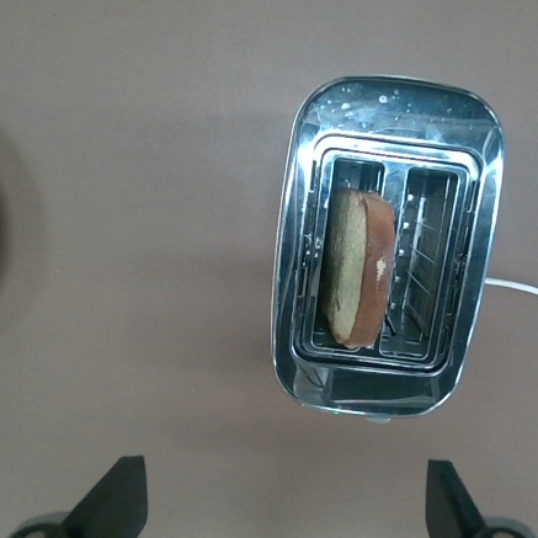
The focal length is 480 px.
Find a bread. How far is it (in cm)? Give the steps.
Pixel: (360, 236)
Edges: (348, 347), (366, 192)
Size in pixels = √((366 - 348)² + (347 - 192)²) = 156 px
Physical size ≈ 10.3 cm
Distance = focal length · physical size / size in pixels = 480 · 10.3 / 156 = 31.7 cm
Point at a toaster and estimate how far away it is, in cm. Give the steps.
Pixel: (416, 142)
Edges: (355, 413), (409, 79)
Size in pixels = √((409 - 355)² + (413 - 79)²) = 338 px
Physical size ≈ 24.5 cm
Distance = focal length · physical size / size in pixels = 480 · 24.5 / 338 = 34.8 cm
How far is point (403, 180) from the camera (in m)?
0.332
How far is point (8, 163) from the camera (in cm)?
50.3
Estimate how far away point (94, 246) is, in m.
0.523
